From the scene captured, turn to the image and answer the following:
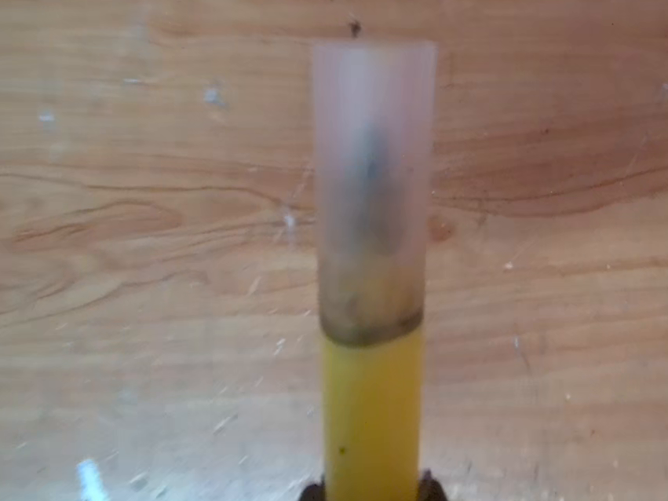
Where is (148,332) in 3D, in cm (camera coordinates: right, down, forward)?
(-5.8, 2.3, 17.3)

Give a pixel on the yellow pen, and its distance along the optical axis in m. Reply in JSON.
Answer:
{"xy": [374, 404], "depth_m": 0.073}

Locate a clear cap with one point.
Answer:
(374, 161)

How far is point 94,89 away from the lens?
0.541ft

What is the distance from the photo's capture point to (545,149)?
0.159m

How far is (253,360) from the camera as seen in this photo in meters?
0.173

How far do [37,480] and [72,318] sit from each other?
0.166ft

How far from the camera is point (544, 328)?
0.544 ft

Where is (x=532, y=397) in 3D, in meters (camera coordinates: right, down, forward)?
(0.064, 0.043, 0.169)

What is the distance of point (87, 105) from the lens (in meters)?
0.166

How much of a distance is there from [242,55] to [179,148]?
0.033m

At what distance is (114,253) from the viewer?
0.171 metres

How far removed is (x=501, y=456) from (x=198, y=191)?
4.90 inches

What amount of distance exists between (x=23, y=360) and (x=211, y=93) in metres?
0.099

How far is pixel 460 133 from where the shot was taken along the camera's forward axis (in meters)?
0.160

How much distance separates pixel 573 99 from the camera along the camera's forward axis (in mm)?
157
